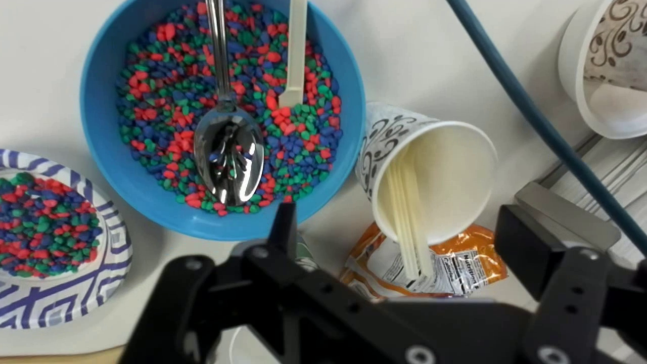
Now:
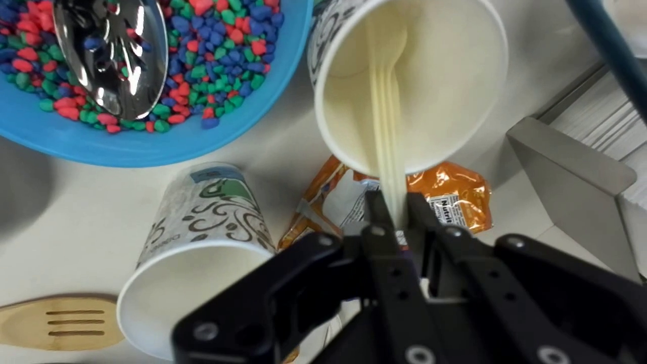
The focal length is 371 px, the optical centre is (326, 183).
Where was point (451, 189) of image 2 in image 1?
[471, 246]
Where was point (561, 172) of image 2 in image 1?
[562, 229]
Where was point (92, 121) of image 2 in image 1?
[209, 208]
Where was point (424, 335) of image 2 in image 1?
on the gripper
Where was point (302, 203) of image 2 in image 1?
[350, 259]
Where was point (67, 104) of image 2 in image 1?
[194, 198]
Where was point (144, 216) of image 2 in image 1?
hidden
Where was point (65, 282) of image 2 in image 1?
hidden
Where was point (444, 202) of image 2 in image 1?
[465, 256]
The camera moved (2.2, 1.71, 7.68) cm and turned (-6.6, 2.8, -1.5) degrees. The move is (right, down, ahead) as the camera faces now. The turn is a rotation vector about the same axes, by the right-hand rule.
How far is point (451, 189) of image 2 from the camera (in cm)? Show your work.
In image 1: (471, 246)
Lens distortion: small
With the camera's turn undone = (471, 246) rotated by (6.6, -2.8, 1.5) degrees = (448, 205)
Shift in y = 205 - 189 = 16 px
Pixels from centre = 205 - 183 = 22 px
Depth = (focal length · move down - pixels from centre · move ahead) / shift = (371 · 1.71 - 22 · 7.68) / 16 = (634.41 - 168.96) / 16 = 465.45 / 16 = 29.1 cm
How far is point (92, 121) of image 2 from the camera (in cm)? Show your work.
In image 1: (209, 208)
Lens distortion: small
With the camera's turn undone = (209, 208) rotated by (6.6, -2.8, 1.5) degrees = (189, 162)
Shift in x = 189 - 92 = 97 px
Pixels from centre = 189 - 326 = -137 px
Depth = (focal length · move right - pixels from centre · move ahead) / shift = (371 · 2.2 - (-137) · 7.68) / 97 = (816.2 - (-1052.16)) / 97 = 1868.36 / 97 = 19.3 cm
